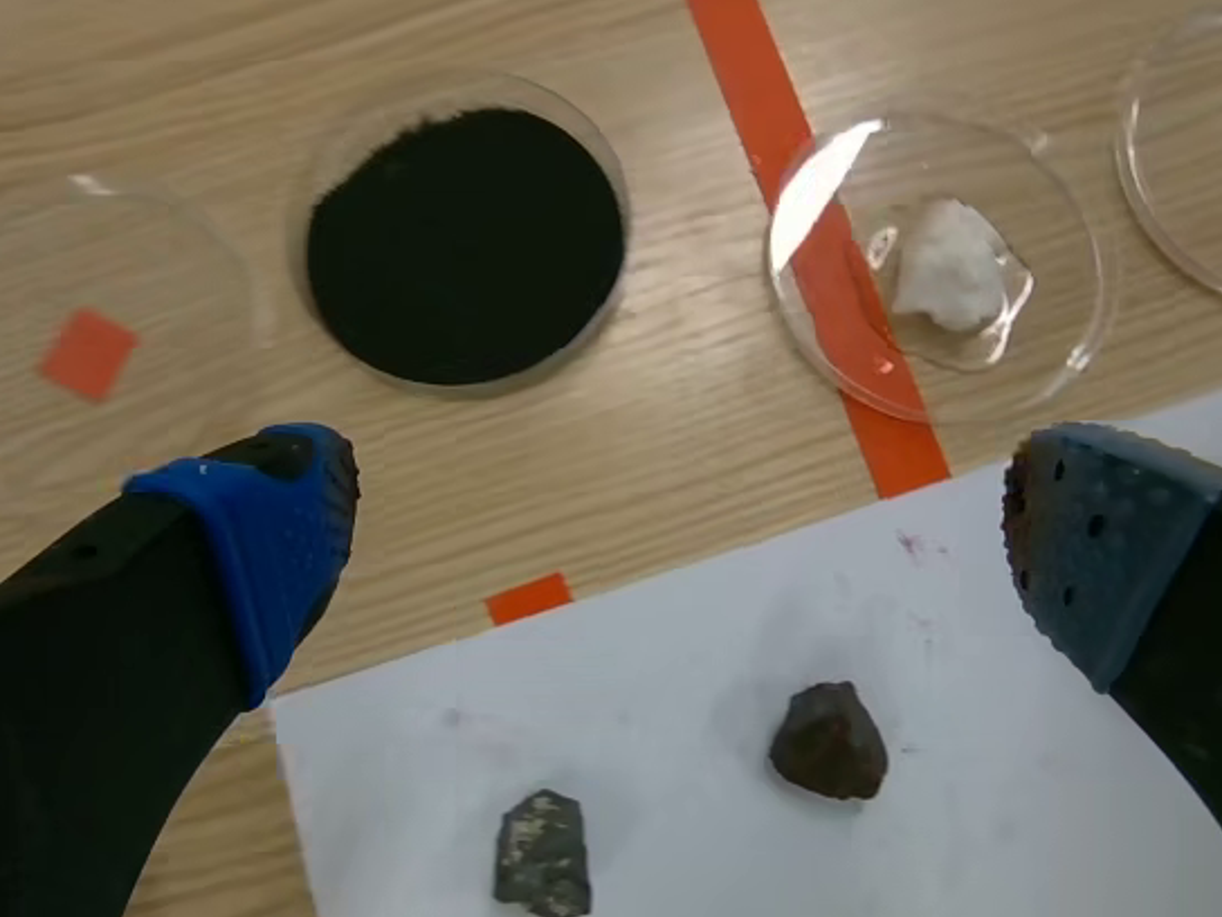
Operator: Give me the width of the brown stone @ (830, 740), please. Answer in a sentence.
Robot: Measured across, the brown stone @ (830, 740) comes to 2.5 centimeters.
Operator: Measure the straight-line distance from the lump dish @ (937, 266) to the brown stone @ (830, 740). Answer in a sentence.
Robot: The lump dish @ (937, 266) and the brown stone @ (830, 740) sit about 12.0 centimeters from each other.
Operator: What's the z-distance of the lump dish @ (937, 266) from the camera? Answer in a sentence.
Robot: In this image, the depth of the lump dish @ (937, 266) is roughly 22.3 centimeters.
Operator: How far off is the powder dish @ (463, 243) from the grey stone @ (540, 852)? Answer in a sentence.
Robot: Going straight from the grey stone @ (540, 852) to the powder dish @ (463, 243) covers 15.1 centimeters.
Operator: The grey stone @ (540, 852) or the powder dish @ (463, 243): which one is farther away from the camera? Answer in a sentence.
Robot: When the grey stone @ (540, 852) and the powder dish @ (463, 243) are compared by camera distance, the farther is the powder dish.
